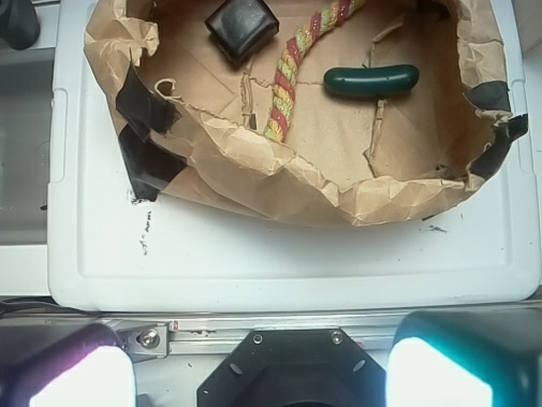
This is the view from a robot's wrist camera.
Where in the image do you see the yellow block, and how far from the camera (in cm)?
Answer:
There isn't a yellow block in this view.
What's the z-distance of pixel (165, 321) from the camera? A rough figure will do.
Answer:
28 cm or so.
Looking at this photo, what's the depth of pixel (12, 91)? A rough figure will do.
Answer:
Close to 31 cm.
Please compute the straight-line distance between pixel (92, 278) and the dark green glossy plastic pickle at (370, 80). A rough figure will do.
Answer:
I get 28 cm.
